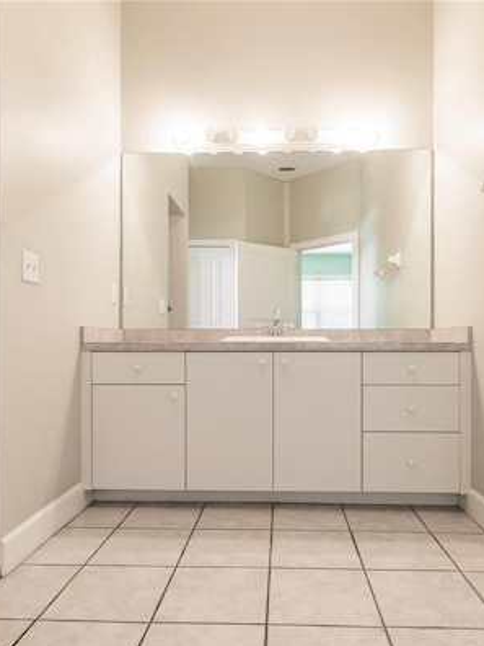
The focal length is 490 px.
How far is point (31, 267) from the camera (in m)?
1.704
